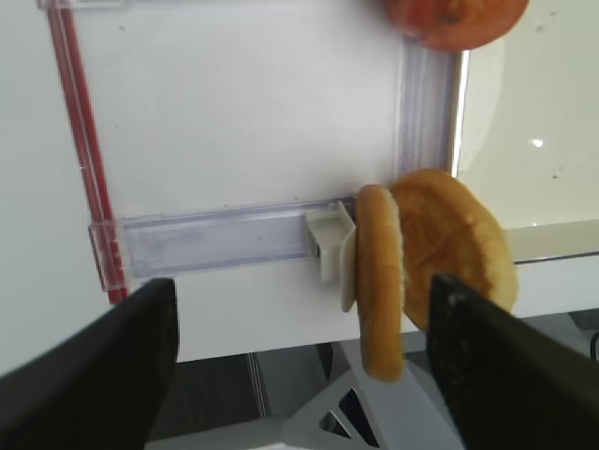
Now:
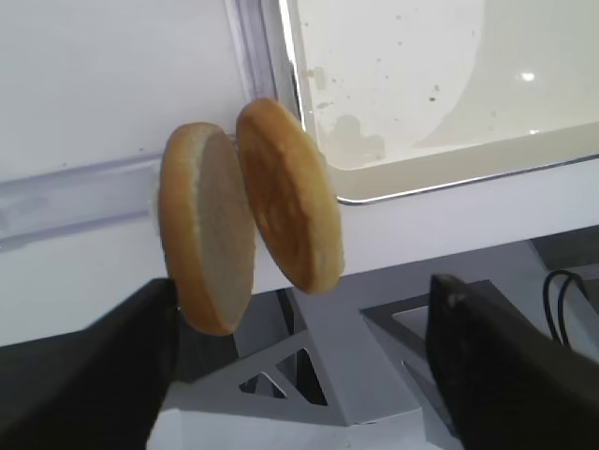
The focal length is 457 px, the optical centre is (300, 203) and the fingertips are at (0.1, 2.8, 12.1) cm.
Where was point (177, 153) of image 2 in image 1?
[380, 215]
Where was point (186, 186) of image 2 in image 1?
[396, 248]
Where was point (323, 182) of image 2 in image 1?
[509, 256]
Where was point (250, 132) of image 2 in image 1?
[419, 198]
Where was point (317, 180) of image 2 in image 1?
[504, 254]
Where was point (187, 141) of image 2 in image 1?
[386, 205]
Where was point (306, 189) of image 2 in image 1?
[494, 260]
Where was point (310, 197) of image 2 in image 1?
[496, 267]
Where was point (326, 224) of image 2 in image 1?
[507, 291]
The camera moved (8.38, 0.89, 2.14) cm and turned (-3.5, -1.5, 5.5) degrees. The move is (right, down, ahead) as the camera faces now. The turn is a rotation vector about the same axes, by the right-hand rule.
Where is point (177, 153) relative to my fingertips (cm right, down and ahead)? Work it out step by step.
Match in image 1: (380, 215)
Lens distortion: small
Corrected for the turn = (380, 215) rotated by (3.5, 1.5, -5.5) degrees = (392, 179)
Parallax in x = 392 − 177 = 215 px
Pixels from centre = 392 − 300 = 92 px
Depth = (focal length × move right − pixels from centre × move ahead) / parallax = (457 × 8.38 − 92 × 2.14) / 215 = (3829.66 − 196.88) / 215 = 3632.78 / 215 = 16.9 cm
Right of the camera = (x − centre x) × depth / focal length = (177 − 300) × 16.9 / 457 = -4.5 cm
Down from the camera = (y − centre y) × depth / focal length = (153 − 203) × 16.9 / 457 = -1.8 cm
Offset = (right, down, depth) − fingertips = (-4.5, -1.8, 16.9) − (0.1, 2.8, 12.1) = (-4.6, -4.6, 4.8) cm
Between the fingers? no
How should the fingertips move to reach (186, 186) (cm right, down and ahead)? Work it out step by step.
Match in image 1: (396, 248)
Lens distortion: small
Corrected for the turn = (396, 248) rotated by (3.5, 1.5, -5.5) degrees = (411, 210)
Parallax in x = 411 − 186 = 225 px
Pixels from centre = 411 − 300 = 111 px
Depth = (focal length × move right − pixels from centre × move ahead) / parallax = (457 × 8.38 − 111 × 2.14) / 225 = (3829.66 − 237.54) / 225 = 3592.12 / 225 = 16.0 cm
Right of the camera = (x − centre x) × depth / focal length = (186 − 300) × 16.0 / 457 = -4.0 cm
Down from the camera = (y − centre y) × depth / focal length = (186 − 203) × 16.0 / 457 = -0.6 cm
Offset = (right, down, depth) − fingertips = (-4.0, -0.6, 16.0) − (0.1, 2.8, 12.1) = (-4.1, -3.4, 3.9) cm
Between the fingers? no
